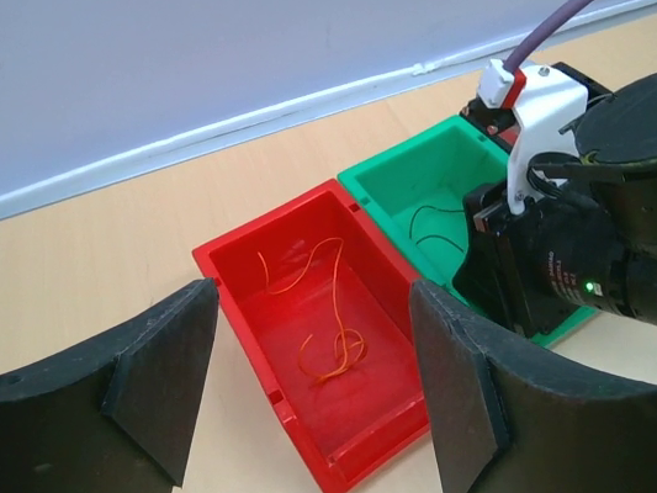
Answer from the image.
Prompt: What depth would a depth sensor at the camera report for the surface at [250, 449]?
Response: 0.333 meters

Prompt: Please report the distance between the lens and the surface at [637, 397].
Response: 0.041 meters

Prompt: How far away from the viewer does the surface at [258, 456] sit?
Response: 0.330 meters

